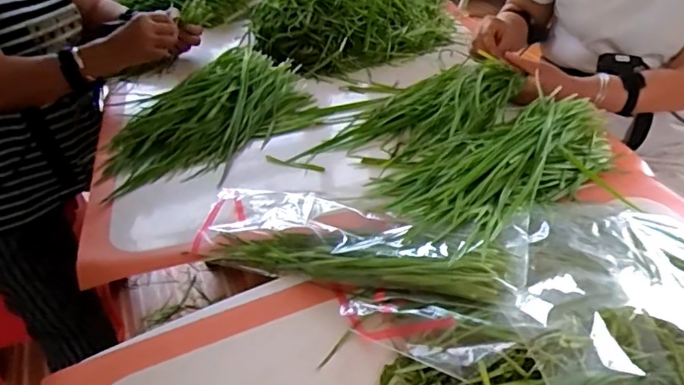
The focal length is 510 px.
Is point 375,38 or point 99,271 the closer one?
point 99,271

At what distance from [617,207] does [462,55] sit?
0.54m

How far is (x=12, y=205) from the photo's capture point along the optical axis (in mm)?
960

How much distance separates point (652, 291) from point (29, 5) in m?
1.04

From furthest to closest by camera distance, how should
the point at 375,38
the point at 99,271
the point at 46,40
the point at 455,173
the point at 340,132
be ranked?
the point at 375,38 → the point at 46,40 → the point at 340,132 → the point at 455,173 → the point at 99,271

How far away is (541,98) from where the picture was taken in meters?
0.77

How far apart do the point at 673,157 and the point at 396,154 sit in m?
0.61

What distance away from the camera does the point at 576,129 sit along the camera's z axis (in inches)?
28.25

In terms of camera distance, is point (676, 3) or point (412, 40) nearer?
point (676, 3)

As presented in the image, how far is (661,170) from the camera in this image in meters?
0.99

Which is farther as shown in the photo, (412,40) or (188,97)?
(412,40)

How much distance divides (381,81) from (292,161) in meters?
0.32

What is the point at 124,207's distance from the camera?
27.98 inches

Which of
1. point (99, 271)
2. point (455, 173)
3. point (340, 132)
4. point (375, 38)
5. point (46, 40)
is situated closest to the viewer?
point (99, 271)

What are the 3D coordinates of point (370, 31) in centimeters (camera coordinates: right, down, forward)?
(5.9, -33.3, 106.3)

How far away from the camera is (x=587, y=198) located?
0.70 metres

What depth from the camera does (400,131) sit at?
32.79 inches

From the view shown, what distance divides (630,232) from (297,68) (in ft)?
1.99

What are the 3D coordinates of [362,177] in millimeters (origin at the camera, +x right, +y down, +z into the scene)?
(30, -21, 742)

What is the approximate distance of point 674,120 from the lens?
3.217 ft

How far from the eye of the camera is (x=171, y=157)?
77.7 centimetres

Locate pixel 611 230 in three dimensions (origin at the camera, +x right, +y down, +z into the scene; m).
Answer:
(0.300, 0.042, 0.574)

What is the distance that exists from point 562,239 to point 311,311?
0.28 metres
